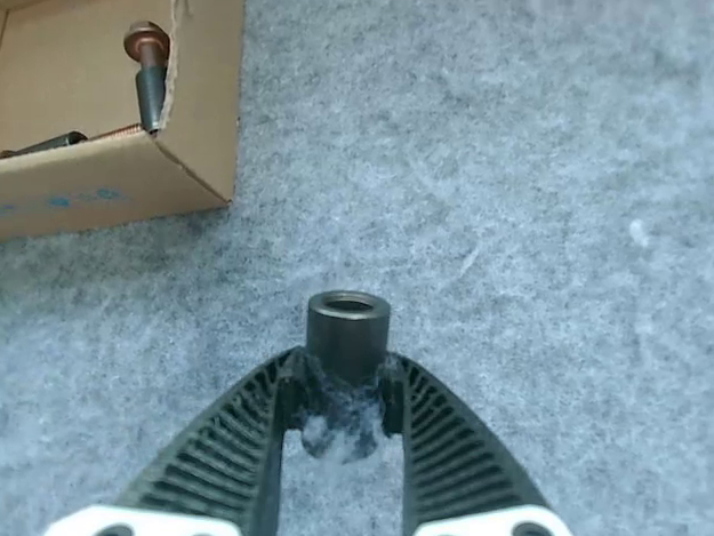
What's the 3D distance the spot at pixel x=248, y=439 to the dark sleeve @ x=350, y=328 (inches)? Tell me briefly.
The distance from the spot at pixel x=248, y=439 to the dark sleeve @ x=350, y=328 is 1.1 in.
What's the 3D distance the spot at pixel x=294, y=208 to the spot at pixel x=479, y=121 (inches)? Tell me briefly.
The distance from the spot at pixel x=294, y=208 to the spot at pixel x=479, y=121 is 3.0 in.
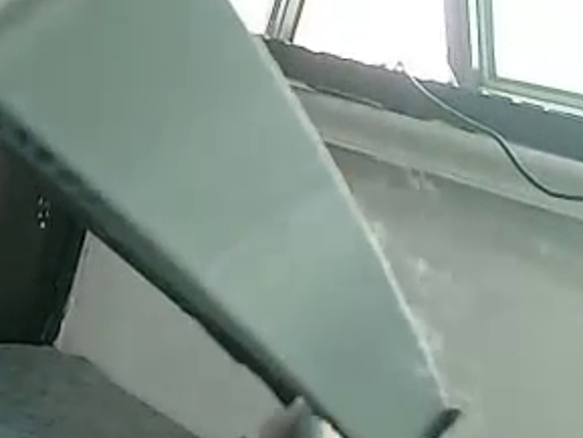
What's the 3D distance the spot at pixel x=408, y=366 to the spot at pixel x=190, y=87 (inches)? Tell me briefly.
The distance from the spot at pixel x=408, y=366 to the spot at pixel x=190, y=87 is 1.5 in.
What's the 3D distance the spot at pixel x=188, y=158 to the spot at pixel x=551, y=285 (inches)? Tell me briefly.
The distance from the spot at pixel x=188, y=158 to the spot at pixel x=551, y=285 is 17.8 in.
